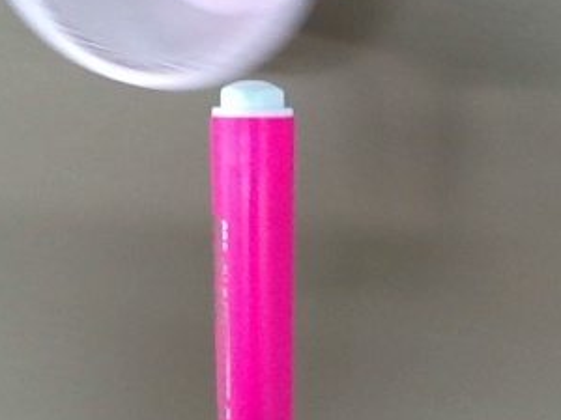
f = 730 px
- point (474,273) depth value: 32.1 centimeters.
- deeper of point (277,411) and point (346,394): Point (346,394).
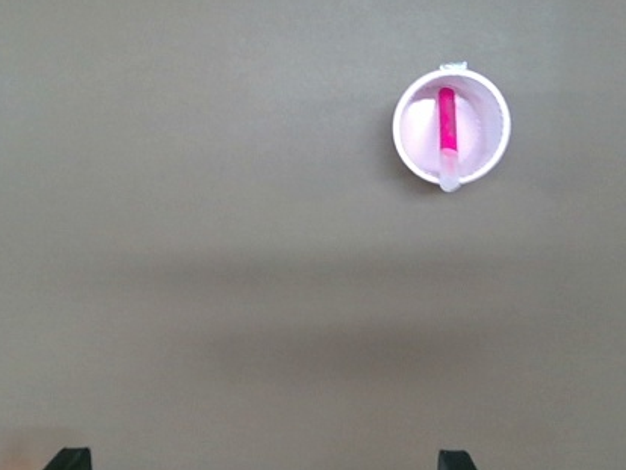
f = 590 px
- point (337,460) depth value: 60.9 centimeters.
